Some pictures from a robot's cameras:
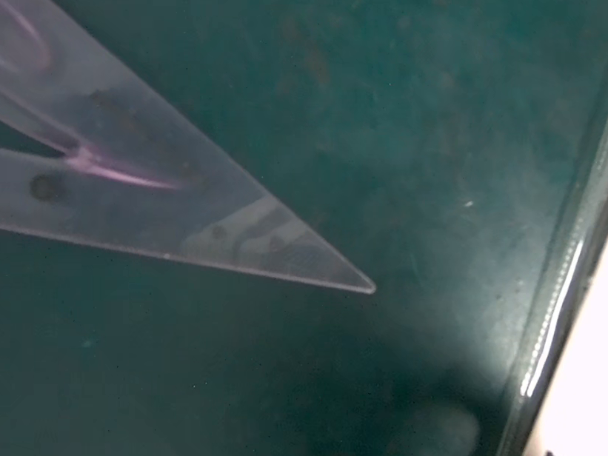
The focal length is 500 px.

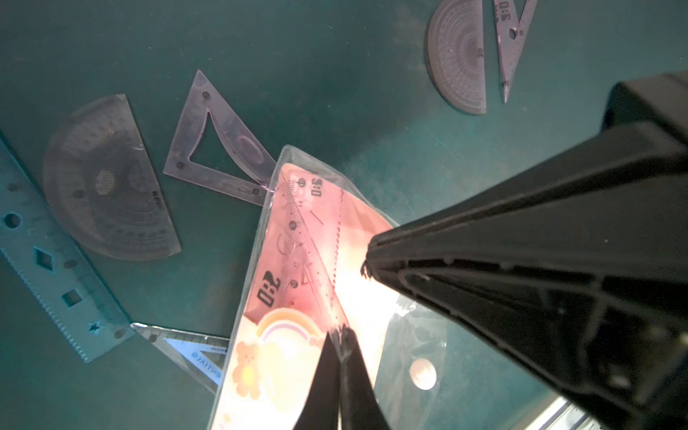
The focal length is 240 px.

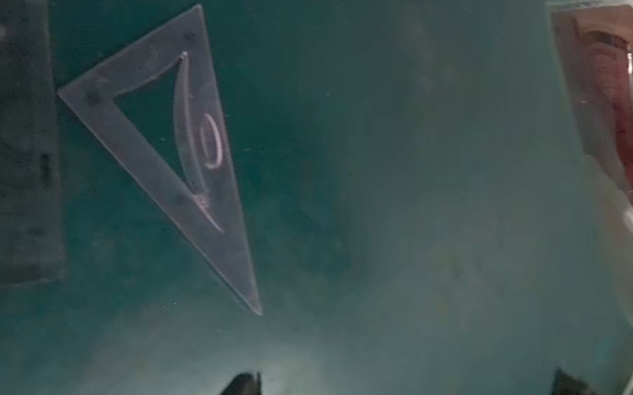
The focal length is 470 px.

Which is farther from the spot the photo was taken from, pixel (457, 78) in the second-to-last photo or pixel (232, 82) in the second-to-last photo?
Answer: Of pixel (457, 78) in the second-to-last photo and pixel (232, 82) in the second-to-last photo, the one with the larger depth is pixel (457, 78) in the second-to-last photo.
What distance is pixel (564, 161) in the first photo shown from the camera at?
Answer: The range from the camera to pixel (564, 161) in the first photo shown is 0.087 m.
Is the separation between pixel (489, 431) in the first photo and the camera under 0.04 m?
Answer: no
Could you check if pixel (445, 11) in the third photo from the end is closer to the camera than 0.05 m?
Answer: no
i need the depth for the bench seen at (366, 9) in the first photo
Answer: The distance from the camera to the bench seen at (366, 9) in the first photo is 0.090 m.
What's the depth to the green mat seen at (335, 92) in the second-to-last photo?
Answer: The scene depth at the green mat seen at (335, 92) in the second-to-last photo is 0.180 m.
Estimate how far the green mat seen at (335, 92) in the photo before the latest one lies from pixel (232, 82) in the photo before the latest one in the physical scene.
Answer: The 3D distance between pixel (232, 82) in the photo before the latest one and the green mat seen at (335, 92) in the photo before the latest one comes to 0.071 m.
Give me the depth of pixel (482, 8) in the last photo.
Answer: From the look of it, pixel (482, 8) in the last photo is 0.352 m from the camera.
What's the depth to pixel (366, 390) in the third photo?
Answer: The distance from the camera to pixel (366, 390) in the third photo is 0.259 m.
